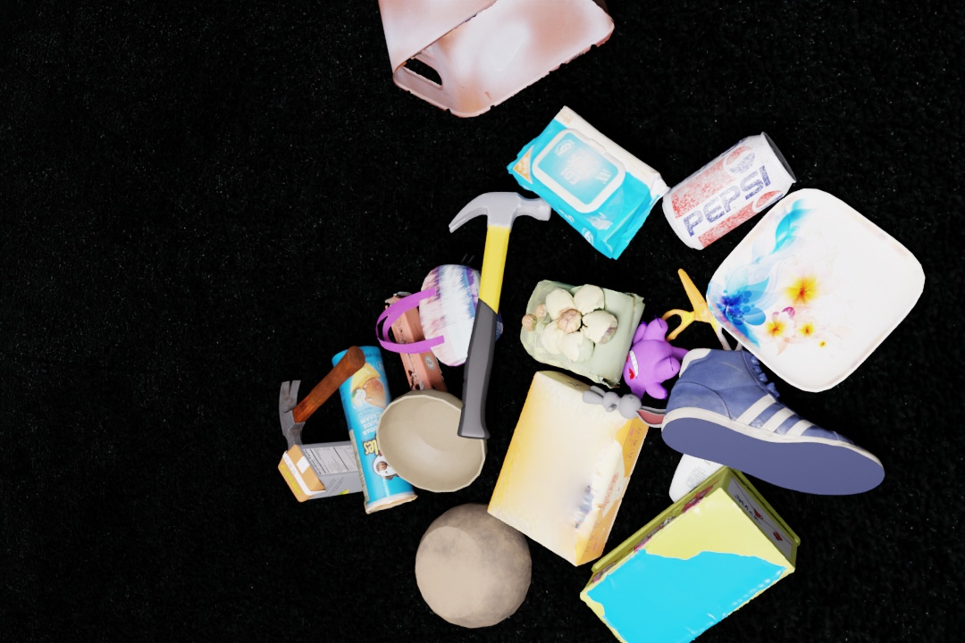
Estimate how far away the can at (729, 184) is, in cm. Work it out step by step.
Edge pixels: (672, 228), (783, 155)
Real size parallel to the image plane ≈ 15.1 cm
Size in the image = √((783 − 672)² + (228 − 155)²) = 133 px
Focal length ≈ 820 px
Distance = focal length × real size ÷ size in the image = 820 × 15.1 ÷ 133 = 93.1 cm
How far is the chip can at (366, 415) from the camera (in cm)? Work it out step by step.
Edge pixels: (359, 347), (398, 505)
Real size parallel to the image plane ≈ 23.3 cm
Size in the image = √((398 − 359)² + (505 − 347)²) = 163 px
Distance = focal length × real size ÷ size in the image = 820 × 23.3 ÷ 163 = 117.2 cm
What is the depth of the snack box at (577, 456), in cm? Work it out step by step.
Edge pixels: (587, 386), (532, 540)
Real size parallel to the image plane ≈ 20.1 cm
Size in the image = √((587 − 532)² + (540 − 386)²) = 164 px
Distance = focal length × real size ÷ size in the image = 820 × 20.1 ÷ 164 = 100.5 cm
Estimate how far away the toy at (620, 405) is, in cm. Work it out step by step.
Edge pixels: (583, 392), (663, 418)
Real size parallel to the image plane ≈ 9.6 cm
Size in the image = √((663 − 583)² + (418 − 392)²) = 84 px
Distance = focal length × real size ÷ size in the image = 820 × 9.6 ÷ 84 = 93.7 cm
